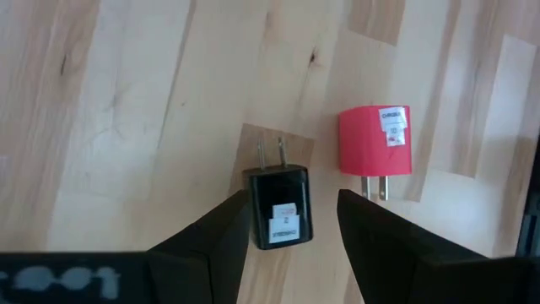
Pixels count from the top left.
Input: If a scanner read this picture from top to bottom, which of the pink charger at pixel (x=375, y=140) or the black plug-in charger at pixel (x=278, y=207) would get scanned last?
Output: the black plug-in charger
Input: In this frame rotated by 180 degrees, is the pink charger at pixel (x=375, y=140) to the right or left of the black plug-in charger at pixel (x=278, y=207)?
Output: left
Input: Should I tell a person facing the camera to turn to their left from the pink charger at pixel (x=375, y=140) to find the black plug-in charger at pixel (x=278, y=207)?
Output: no
